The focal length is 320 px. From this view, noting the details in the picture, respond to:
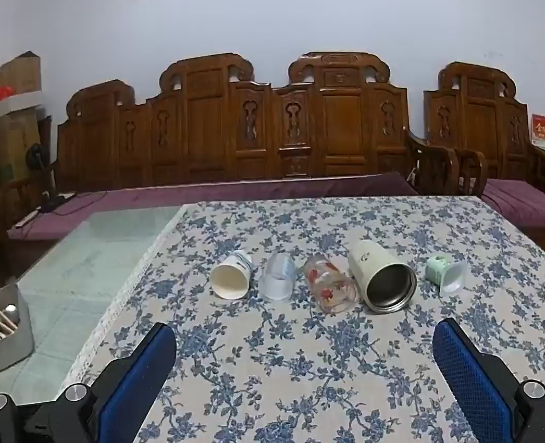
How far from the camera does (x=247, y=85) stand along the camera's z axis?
61.46 inches

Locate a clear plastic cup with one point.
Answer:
(277, 278)

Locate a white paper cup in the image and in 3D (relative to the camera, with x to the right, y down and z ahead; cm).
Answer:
(232, 277), at (-7.1, 9.6, 54.9)

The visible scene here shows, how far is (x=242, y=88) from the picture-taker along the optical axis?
61.73 inches

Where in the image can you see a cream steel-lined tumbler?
(382, 278)

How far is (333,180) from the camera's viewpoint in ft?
4.920

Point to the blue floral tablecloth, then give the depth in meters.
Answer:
[306, 380], 0.382 meters

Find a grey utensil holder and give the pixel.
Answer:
(4, 335)

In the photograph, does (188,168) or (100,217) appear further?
(188,168)

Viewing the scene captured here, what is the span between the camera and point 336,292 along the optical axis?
1.802 ft

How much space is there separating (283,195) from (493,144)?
124.2cm

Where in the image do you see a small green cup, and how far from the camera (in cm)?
[447,275], 49.9 cm

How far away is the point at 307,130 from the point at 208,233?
965 millimetres

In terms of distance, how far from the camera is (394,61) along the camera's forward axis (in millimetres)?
1460

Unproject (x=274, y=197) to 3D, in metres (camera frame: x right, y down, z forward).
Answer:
(0.007, -0.101, 1.371)

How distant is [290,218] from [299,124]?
2.849ft

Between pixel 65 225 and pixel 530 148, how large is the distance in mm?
2486

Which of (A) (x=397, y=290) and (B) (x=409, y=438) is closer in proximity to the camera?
(B) (x=409, y=438)

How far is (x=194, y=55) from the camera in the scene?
5.089 feet

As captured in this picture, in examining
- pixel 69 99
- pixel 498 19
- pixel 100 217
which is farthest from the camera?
pixel 69 99

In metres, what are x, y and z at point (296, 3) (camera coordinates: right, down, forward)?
(0.093, -1.145, 1.401)

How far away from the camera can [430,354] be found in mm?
391

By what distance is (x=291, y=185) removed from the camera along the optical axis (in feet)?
4.897
